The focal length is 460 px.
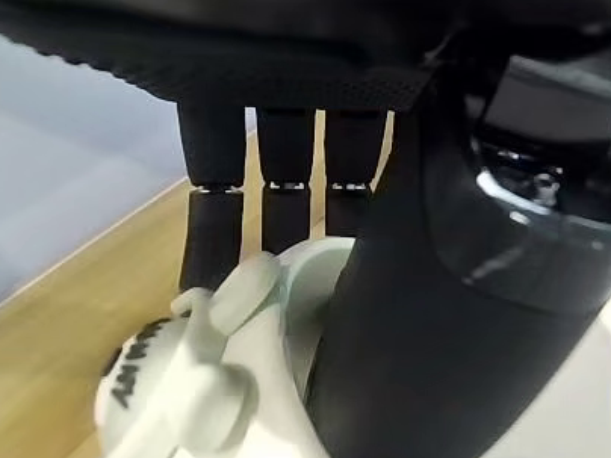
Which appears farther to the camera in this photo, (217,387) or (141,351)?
(141,351)

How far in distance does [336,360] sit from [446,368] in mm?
21

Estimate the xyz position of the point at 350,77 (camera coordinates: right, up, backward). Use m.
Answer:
(0.007, 0.024, -0.070)

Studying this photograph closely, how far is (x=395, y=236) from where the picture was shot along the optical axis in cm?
6.3

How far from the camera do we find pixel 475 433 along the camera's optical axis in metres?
0.071

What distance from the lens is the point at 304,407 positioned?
0.277 feet

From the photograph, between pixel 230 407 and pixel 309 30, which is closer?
pixel 309 30

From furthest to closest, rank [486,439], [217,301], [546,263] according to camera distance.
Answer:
[217,301], [486,439], [546,263]

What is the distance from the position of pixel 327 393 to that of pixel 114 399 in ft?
0.174

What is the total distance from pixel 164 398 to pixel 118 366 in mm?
30

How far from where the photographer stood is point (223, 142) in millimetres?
133

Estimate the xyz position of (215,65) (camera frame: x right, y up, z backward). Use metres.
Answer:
(-0.014, 0.025, -0.069)

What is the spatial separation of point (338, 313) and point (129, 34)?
0.174 ft

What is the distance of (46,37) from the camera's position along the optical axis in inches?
2.43

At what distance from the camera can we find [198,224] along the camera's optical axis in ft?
0.480

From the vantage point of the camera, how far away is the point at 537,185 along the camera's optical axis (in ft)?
0.175

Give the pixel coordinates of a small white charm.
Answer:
(171, 368)

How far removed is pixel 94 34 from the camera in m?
0.061
